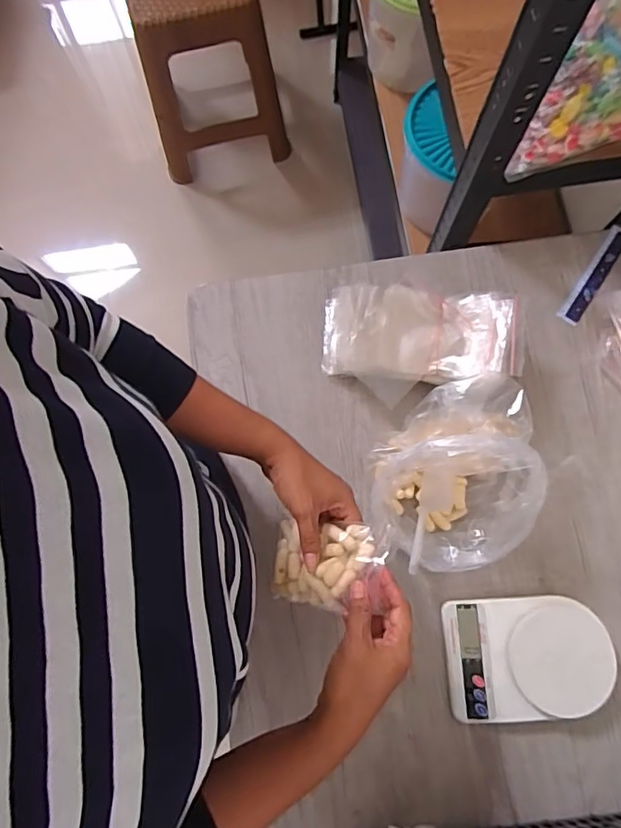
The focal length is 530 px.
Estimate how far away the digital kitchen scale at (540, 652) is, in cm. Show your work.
Edge pixels: (445, 659), (617, 659)
Actual span ~ 19.3 cm
Span in the image = 617 - 445 = 172 px
Distance from the camera = focal length * actual span / span in the image = 530 * 19.3 / 172 = 59.5 cm
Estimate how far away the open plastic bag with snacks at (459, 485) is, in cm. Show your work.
Edge pixels: (459, 380), (459, 573)
Actual span ~ 21.4 cm
Span in the image = 573 - 380 = 193 px
Distance from the camera = focal length * actual span / span in the image = 530 * 21.4 / 193 = 58.8 cm
